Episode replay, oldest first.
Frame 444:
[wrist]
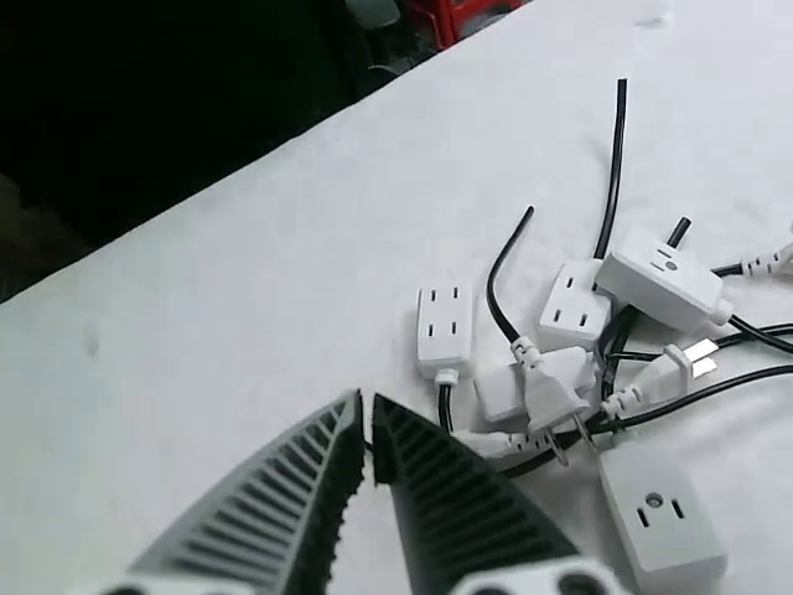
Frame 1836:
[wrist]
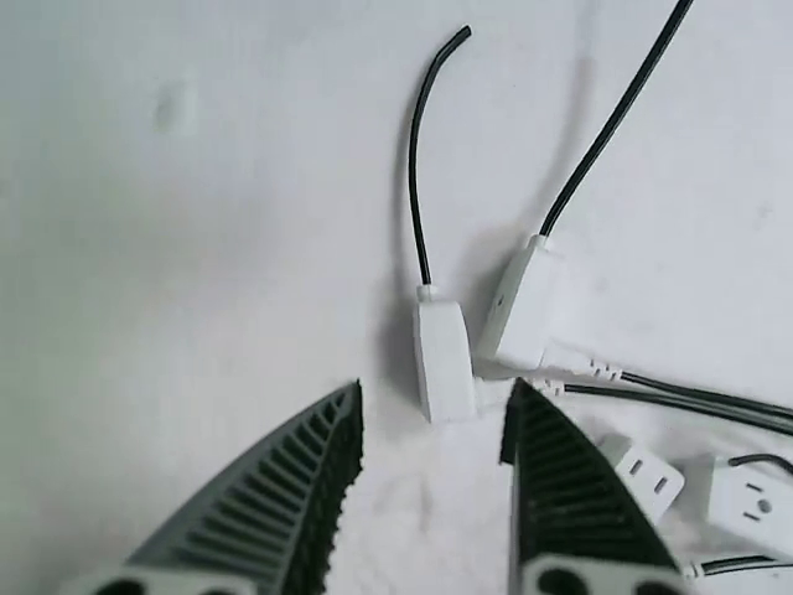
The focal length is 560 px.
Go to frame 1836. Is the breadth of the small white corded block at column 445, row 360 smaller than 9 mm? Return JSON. {"estimate": false}
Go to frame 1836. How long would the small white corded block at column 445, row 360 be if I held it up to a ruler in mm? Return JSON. {"estimate_mm": 49}
